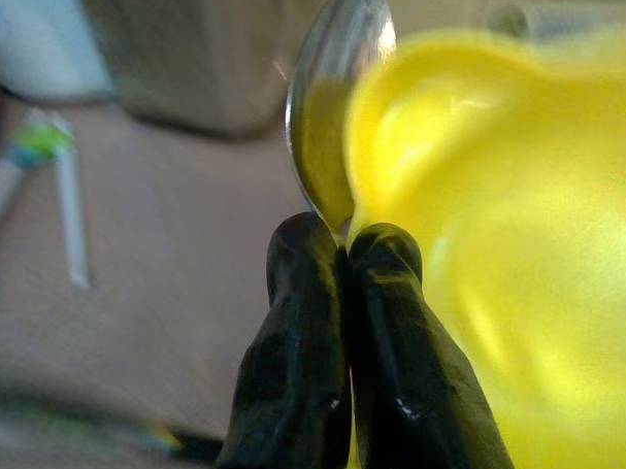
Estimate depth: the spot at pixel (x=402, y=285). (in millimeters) Estimated at 70 mm.
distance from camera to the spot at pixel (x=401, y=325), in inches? It's roughly 2.4 in from the lens.
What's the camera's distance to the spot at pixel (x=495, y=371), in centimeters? Depth: 11.9 cm.
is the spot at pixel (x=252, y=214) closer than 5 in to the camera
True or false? false
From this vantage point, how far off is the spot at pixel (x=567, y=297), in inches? About 4.7 in from the camera.
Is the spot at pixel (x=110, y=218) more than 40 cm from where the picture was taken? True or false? false
